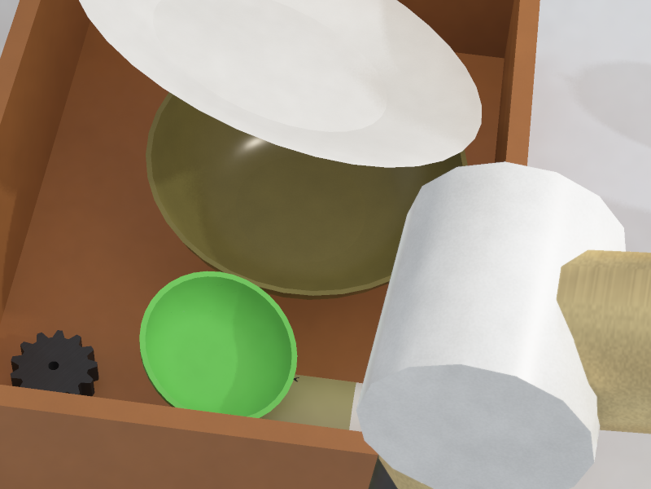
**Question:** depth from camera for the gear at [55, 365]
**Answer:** 101.3 cm, roughly.

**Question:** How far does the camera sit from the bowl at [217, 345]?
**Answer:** I'd say 95.1 cm.

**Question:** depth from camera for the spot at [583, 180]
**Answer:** Estimated at 112.9 cm.

